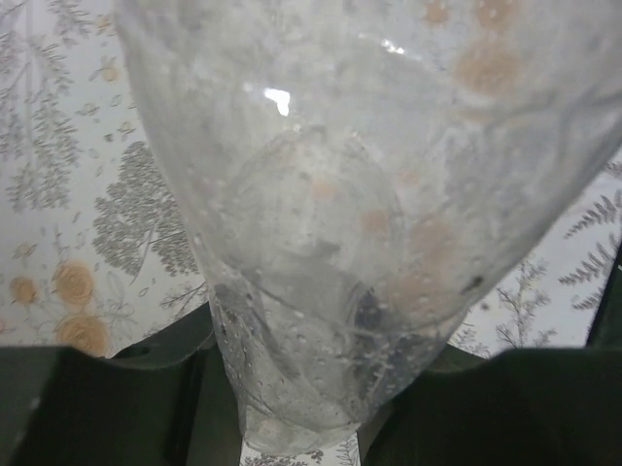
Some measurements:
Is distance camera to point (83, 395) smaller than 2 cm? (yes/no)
No
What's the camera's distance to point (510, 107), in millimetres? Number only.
240
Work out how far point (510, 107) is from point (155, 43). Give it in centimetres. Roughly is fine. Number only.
23
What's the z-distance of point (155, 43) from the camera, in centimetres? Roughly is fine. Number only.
24
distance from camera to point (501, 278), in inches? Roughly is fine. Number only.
10
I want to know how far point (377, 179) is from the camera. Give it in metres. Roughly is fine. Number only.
0.25
